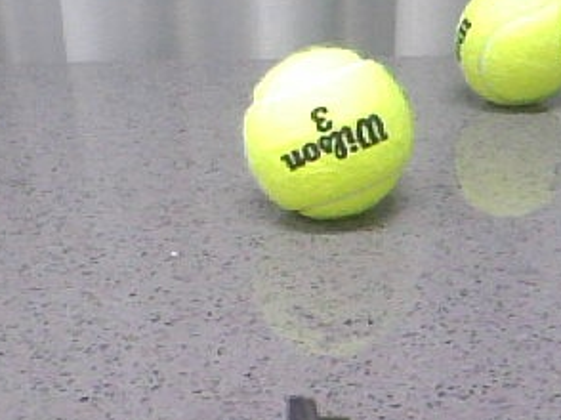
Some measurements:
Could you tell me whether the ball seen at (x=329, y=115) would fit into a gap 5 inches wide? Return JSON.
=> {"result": true}
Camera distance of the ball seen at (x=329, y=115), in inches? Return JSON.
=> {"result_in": 14.0}
